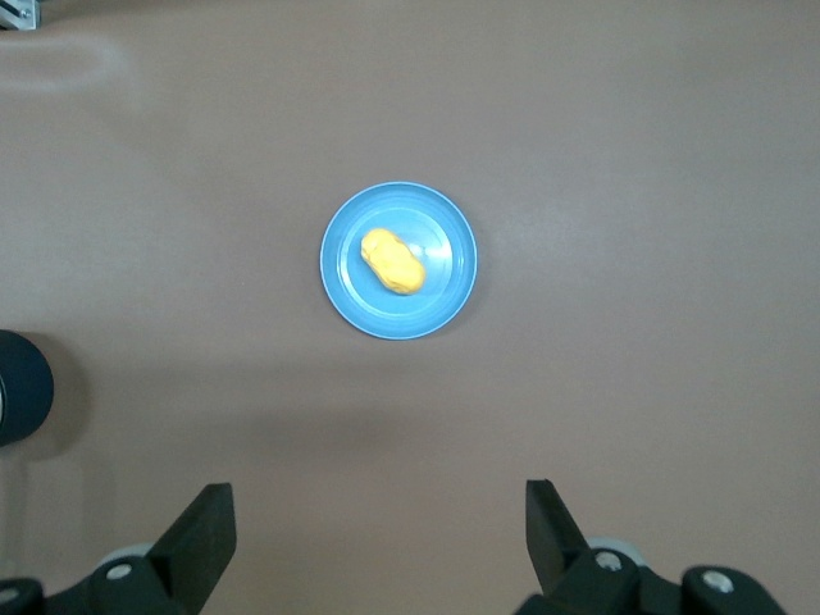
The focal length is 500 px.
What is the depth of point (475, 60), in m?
0.63
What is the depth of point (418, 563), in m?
0.66
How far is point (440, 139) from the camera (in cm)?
63.4
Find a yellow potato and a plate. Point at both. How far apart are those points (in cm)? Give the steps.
Yellow potato: pixel (386, 253), depth ≈ 59.0 cm
Plate: pixel (405, 208), depth ≈ 63.2 cm
Offset across the image ≈ 6.6 cm
Depth offset = 63.2 - 59.0 = 4.2 cm
Total distance = sqrt(offset across the image^2 + depth offset^2) = sqrt(6.6^2 + 4.2^2) = 7.8 cm
